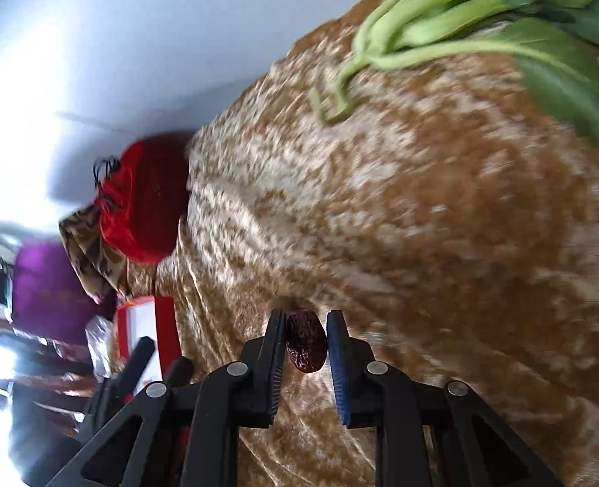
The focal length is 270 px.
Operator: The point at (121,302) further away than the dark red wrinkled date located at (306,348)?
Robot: Yes.
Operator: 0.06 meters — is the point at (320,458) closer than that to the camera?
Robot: No.
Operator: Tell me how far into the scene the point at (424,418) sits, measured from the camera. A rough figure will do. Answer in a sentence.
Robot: The point at (424,418) lies at roughly 0.06 meters from the camera.
